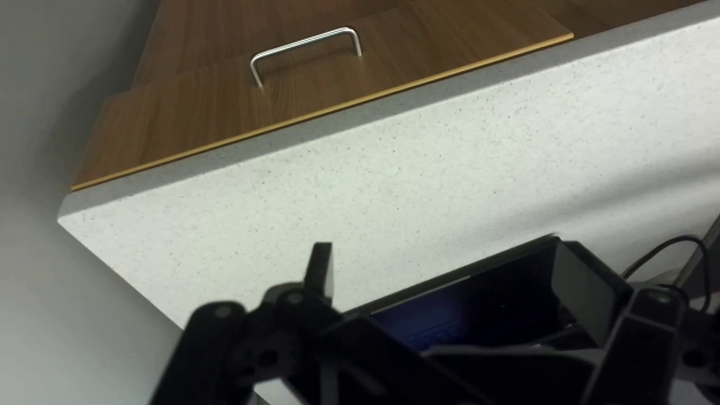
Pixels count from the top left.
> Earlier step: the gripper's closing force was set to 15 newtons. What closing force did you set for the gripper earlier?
I set the closing force to 15 newtons.
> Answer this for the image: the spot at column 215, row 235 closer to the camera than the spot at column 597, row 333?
No
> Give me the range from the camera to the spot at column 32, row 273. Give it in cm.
42.9 centimetres
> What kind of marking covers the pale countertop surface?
Small dark speckles
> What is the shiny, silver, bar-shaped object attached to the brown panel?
It is a metal handle.
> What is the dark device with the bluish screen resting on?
The countertop
